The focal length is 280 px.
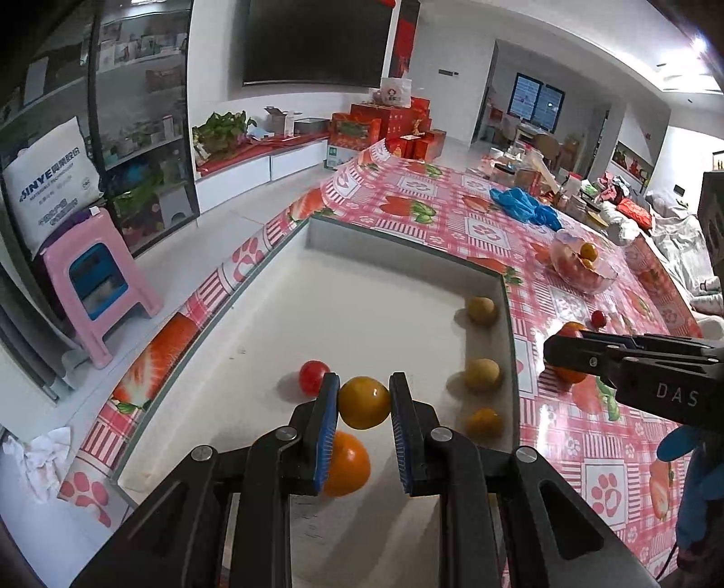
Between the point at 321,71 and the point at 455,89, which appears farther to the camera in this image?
the point at 455,89

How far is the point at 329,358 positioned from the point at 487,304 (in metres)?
0.149

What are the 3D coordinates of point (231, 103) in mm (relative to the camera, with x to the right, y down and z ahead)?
(-820, -1268, 1223)

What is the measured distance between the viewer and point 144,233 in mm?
1004

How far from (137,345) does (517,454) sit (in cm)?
111.2

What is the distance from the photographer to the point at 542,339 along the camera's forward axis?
253mm

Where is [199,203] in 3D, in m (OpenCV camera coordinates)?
(-0.876, -0.563, 1.215)

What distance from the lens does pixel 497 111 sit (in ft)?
14.801

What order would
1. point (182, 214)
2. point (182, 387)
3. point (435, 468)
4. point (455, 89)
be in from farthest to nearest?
point (455, 89) → point (182, 214) → point (182, 387) → point (435, 468)

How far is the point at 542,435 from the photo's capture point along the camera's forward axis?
17.7 cm

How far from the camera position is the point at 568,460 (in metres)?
0.160

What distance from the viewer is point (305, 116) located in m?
1.828

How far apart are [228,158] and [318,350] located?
5.123 ft

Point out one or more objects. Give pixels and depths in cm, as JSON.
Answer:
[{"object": "small red tomato", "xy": [313, 376], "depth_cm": 16.9}, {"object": "yellow-orange fruit", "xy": [364, 402], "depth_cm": 11.0}, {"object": "orange", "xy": [345, 463], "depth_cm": 12.2}]

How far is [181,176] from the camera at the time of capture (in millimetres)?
1044

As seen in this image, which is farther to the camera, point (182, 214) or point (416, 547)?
point (182, 214)

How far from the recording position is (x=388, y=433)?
169 millimetres

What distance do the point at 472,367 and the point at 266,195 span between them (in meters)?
1.720
